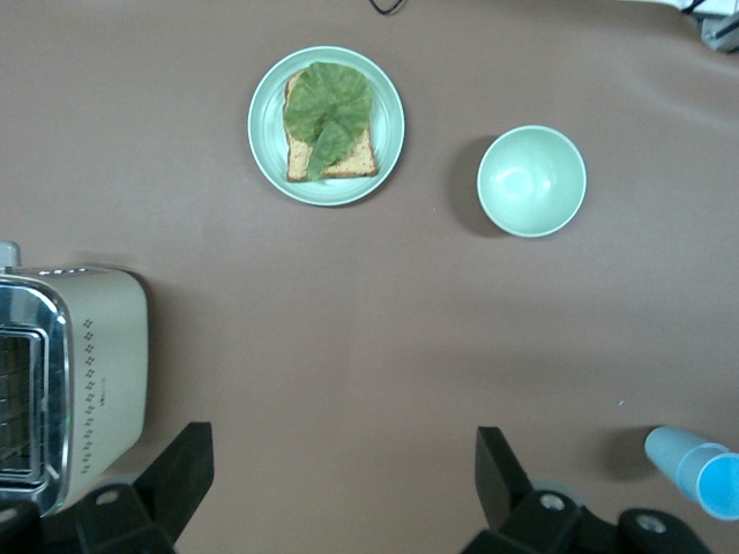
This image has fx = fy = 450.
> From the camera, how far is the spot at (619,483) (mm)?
637 mm
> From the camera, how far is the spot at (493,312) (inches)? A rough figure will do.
24 in
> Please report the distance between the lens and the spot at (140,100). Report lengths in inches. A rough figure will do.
23 in
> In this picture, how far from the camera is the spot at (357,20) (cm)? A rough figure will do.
58 cm
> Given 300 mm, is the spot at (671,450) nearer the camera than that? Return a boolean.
false
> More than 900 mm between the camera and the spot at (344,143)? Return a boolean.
false
